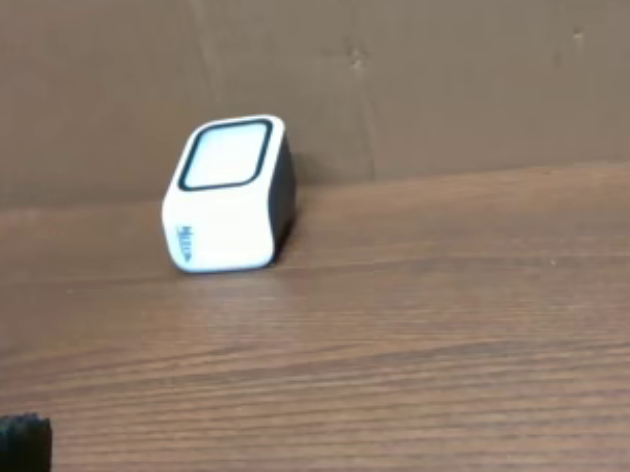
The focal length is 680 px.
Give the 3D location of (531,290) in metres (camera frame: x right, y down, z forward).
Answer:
(0.143, 0.035, 0.435)

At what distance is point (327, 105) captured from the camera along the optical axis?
637 mm

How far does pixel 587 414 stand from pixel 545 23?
13.66 inches

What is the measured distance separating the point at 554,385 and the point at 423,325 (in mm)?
97

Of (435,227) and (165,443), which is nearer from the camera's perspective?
(165,443)

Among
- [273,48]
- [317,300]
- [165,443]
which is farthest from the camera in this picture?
[273,48]

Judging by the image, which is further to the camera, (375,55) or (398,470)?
(375,55)

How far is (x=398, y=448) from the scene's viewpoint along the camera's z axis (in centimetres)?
34.3

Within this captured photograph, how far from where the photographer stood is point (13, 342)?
0.526m

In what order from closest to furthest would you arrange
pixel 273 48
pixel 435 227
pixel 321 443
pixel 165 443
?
pixel 321 443 → pixel 165 443 → pixel 435 227 → pixel 273 48

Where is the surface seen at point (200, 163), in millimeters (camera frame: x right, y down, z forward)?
(-94, -61, 569)

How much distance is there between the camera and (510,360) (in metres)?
0.381

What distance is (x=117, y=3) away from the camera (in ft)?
2.140

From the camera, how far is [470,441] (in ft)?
1.100

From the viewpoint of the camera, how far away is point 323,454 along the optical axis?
352 mm

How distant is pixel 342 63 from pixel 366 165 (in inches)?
4.03

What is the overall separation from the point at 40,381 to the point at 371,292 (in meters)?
0.231

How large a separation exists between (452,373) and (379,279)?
120 mm

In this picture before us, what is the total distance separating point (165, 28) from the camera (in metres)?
0.649

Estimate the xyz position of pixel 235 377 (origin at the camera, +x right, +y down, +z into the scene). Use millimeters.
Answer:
(-48, 87, 426)

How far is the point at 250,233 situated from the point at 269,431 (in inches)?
7.43

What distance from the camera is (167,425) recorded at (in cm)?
40.1

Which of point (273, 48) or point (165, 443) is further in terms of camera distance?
point (273, 48)
